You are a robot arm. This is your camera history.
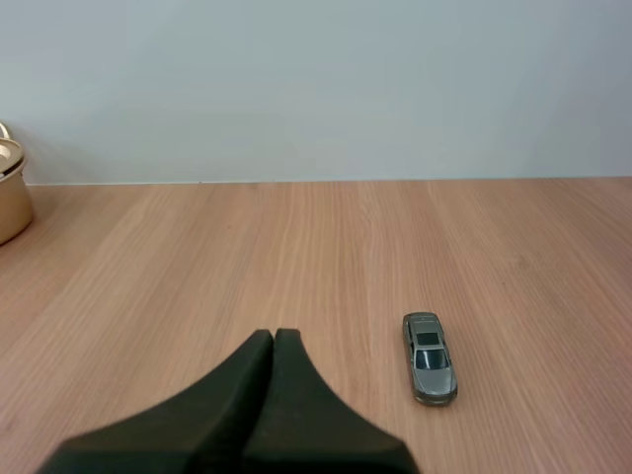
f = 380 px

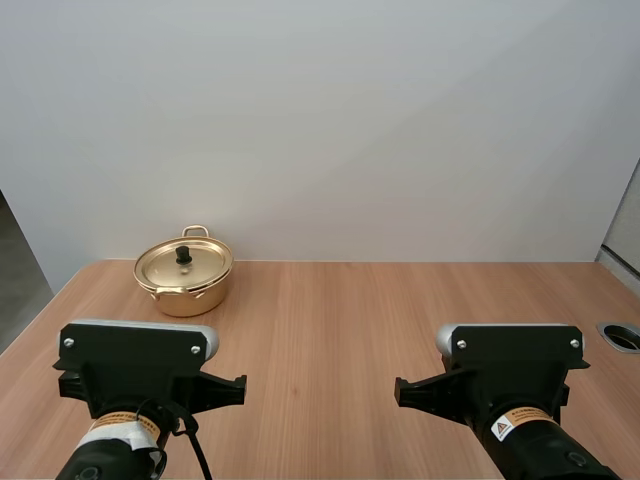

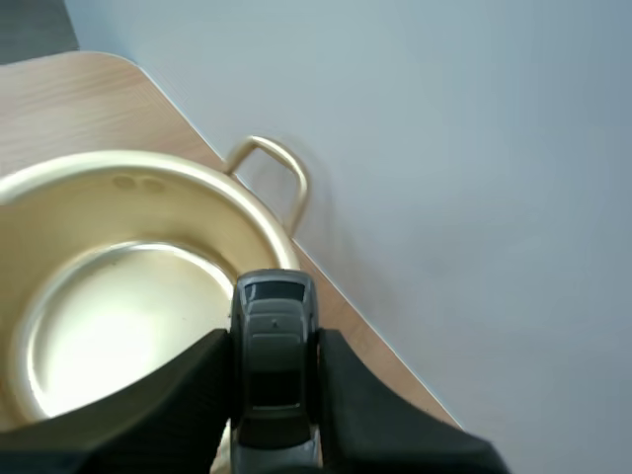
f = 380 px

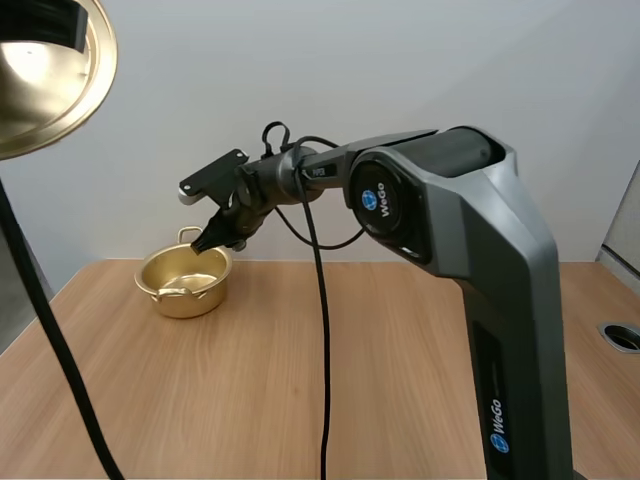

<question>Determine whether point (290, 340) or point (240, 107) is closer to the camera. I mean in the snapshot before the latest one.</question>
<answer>I'd say point (290, 340).</answer>
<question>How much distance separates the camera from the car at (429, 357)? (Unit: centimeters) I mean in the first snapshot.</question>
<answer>I'd estimate 24.1 cm.</answer>
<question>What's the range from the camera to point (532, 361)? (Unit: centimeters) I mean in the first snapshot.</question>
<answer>Somewhere near 25.8 cm.</answer>
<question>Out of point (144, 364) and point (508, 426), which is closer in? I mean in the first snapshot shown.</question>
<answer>Point (508, 426) is in front.</answer>
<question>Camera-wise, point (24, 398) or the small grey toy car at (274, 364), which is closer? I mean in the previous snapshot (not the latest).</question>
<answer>Closer: the small grey toy car at (274, 364)</answer>
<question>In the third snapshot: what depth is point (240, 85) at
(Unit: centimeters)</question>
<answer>It's roughly 23.8 cm from the lens.</answer>
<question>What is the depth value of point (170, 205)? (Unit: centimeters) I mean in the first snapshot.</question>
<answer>About 45.3 cm from the camera.</answer>
